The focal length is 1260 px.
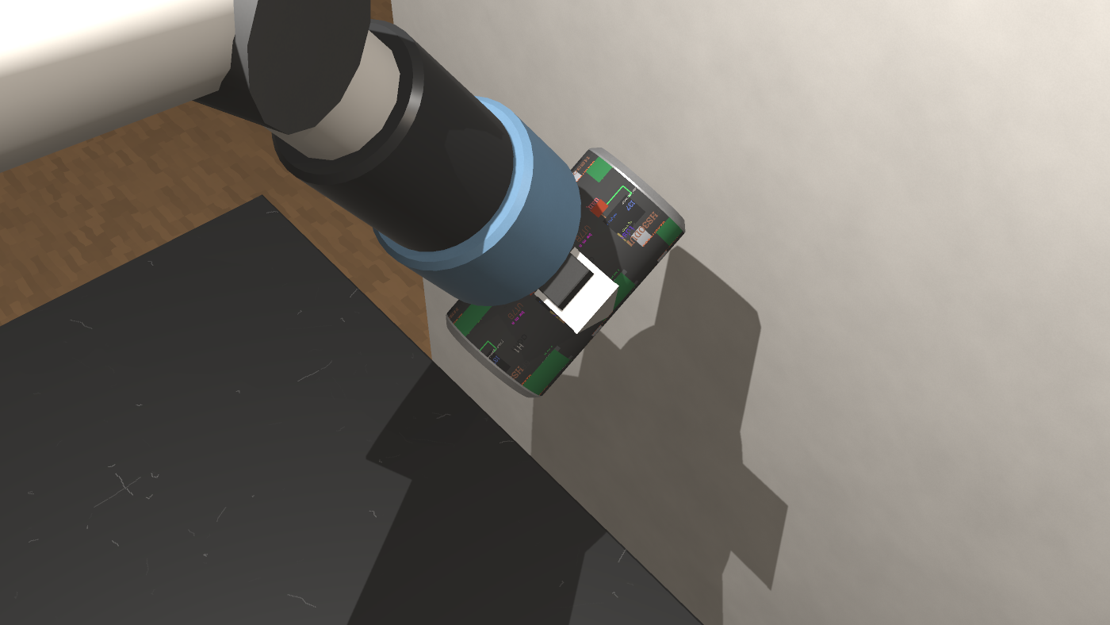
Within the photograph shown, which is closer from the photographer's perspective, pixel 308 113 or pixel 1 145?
pixel 1 145

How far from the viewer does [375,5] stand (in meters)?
2.472

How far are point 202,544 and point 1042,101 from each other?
51.9 centimetres

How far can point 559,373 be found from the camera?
653 mm

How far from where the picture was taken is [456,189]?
0.505m

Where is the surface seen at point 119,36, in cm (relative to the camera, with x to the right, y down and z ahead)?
(-11.4, -7.2, 33.1)

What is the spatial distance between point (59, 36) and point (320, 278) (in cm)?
59.2

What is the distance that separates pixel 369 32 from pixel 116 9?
0.145 meters

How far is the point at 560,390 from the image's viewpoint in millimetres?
1051

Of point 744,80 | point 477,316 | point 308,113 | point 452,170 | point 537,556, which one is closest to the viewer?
point 308,113

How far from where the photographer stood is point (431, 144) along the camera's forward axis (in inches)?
18.96

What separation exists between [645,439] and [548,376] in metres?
0.343

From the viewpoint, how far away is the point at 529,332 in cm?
62.8

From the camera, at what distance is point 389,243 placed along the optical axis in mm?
554

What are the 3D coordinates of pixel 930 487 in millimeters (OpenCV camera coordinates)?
(214, 100, 721)

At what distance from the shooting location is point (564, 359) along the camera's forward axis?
644 millimetres

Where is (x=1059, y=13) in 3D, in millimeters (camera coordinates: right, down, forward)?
(202, -119, 505)

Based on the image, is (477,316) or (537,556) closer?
(477,316)

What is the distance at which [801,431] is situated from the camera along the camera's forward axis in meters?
0.797

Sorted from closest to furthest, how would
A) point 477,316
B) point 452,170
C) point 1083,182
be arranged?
point 452,170
point 1083,182
point 477,316

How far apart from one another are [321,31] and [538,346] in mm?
250

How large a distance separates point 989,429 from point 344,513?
14.70 inches
